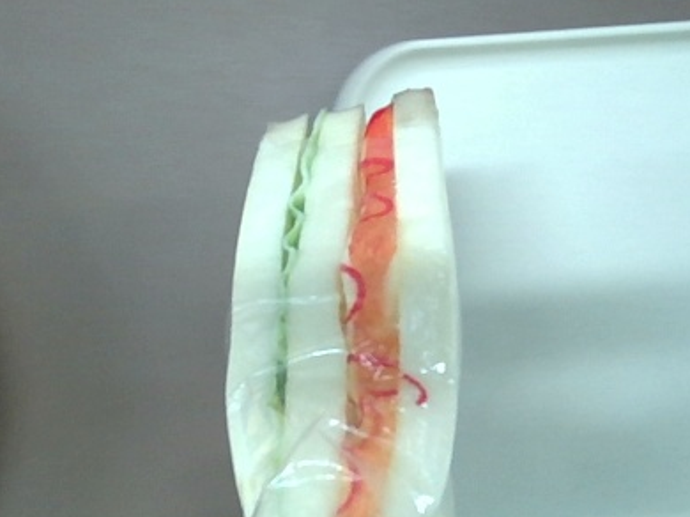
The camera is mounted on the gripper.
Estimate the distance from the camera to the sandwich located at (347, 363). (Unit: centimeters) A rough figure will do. 14
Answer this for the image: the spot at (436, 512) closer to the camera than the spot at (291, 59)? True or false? True
